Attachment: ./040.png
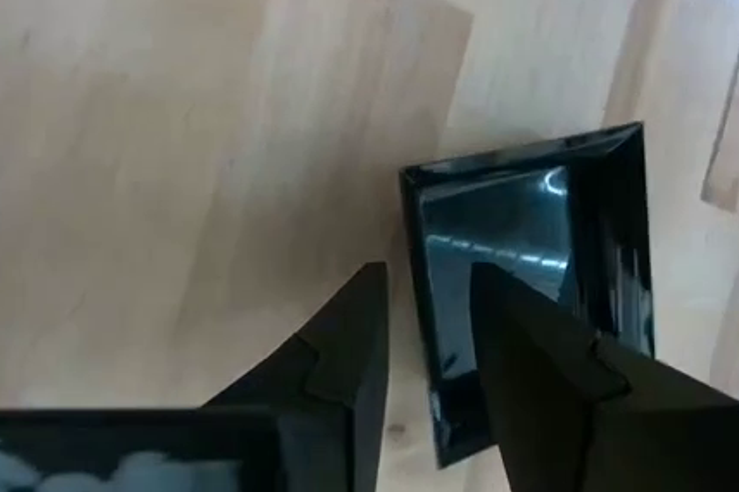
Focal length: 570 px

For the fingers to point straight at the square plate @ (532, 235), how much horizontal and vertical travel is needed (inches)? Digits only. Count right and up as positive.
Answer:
(+0.9, +0.0)
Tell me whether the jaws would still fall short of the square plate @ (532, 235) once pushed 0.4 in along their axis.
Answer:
yes
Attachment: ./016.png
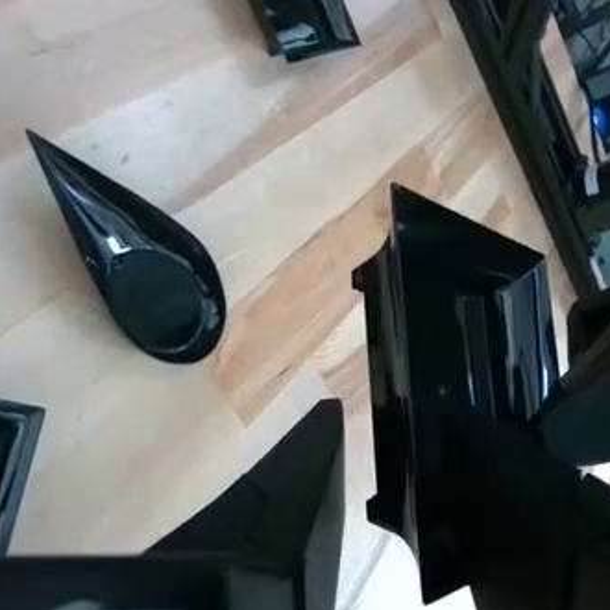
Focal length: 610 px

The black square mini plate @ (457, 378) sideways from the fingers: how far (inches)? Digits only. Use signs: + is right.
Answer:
+0.4
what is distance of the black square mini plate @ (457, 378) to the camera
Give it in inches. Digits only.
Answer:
4.4
